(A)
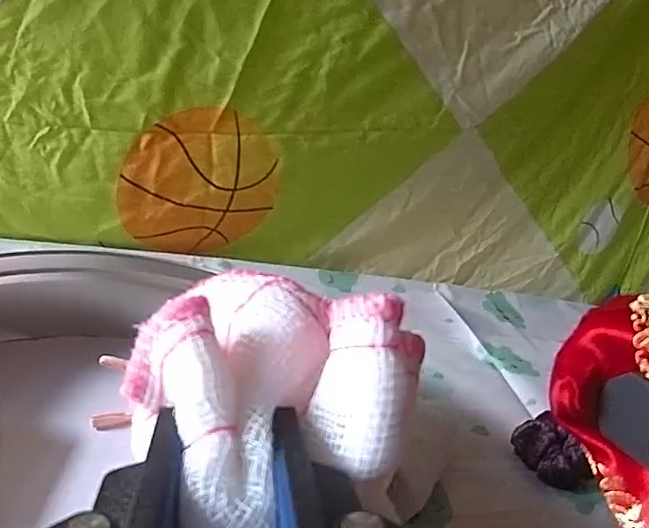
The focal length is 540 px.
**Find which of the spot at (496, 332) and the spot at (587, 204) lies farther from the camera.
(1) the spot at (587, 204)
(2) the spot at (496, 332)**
(1)

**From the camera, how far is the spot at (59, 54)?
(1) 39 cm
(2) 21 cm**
(1)

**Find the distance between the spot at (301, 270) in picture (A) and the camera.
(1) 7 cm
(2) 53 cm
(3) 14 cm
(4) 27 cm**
(2)

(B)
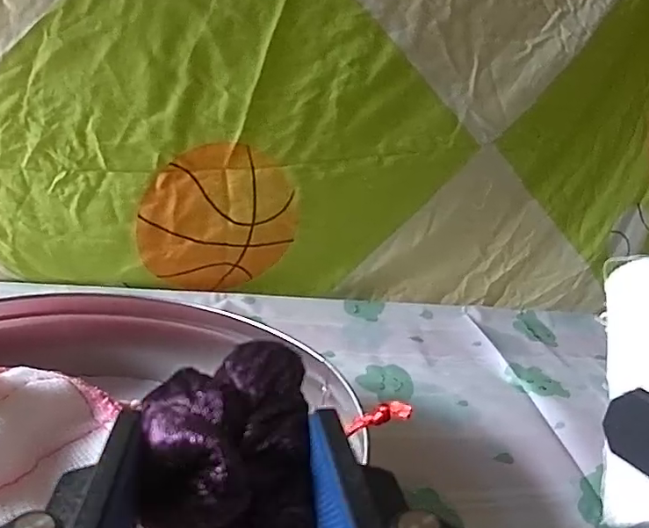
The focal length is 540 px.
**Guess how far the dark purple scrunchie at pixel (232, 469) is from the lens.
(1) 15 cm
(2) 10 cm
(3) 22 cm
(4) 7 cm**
(2)

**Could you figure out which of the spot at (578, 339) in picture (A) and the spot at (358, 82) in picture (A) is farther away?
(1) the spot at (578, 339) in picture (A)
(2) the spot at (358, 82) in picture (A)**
(2)

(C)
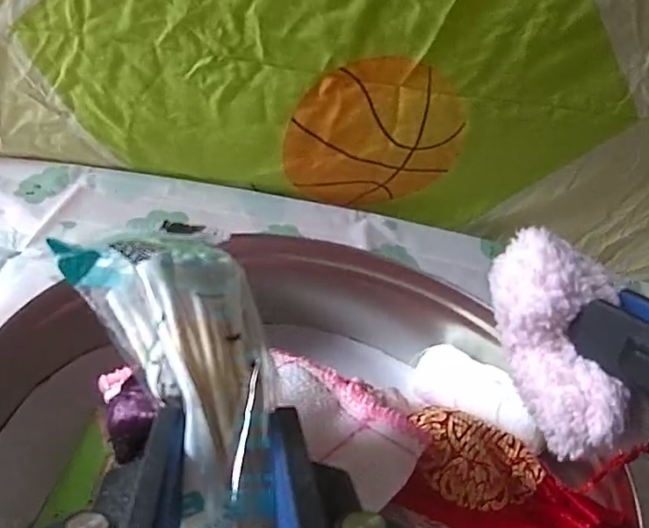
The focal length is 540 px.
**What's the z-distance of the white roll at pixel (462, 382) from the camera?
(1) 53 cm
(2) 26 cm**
(2)

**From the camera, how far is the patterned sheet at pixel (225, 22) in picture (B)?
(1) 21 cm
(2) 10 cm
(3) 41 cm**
(3)

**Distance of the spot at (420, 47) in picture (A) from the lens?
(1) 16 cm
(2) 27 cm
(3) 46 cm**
(3)

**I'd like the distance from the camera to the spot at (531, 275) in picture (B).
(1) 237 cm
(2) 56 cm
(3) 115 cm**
(2)

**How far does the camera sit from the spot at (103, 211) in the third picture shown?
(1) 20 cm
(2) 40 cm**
(2)

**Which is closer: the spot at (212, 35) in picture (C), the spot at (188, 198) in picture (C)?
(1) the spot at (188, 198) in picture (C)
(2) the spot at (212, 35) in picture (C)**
(2)

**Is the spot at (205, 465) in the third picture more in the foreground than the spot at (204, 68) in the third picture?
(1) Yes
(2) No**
(1)

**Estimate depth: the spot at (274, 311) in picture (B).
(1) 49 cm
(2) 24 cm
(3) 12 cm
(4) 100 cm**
(1)

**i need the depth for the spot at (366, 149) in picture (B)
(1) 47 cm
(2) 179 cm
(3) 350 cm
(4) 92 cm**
(1)

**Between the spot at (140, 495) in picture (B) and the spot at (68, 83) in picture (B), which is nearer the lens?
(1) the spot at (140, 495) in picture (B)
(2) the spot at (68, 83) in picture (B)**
(1)

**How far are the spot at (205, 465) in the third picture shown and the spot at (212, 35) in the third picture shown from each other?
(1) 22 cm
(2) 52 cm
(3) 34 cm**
(3)

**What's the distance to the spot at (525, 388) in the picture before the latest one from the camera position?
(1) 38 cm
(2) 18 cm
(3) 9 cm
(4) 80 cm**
(1)

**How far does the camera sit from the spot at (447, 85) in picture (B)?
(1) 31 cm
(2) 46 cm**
(2)

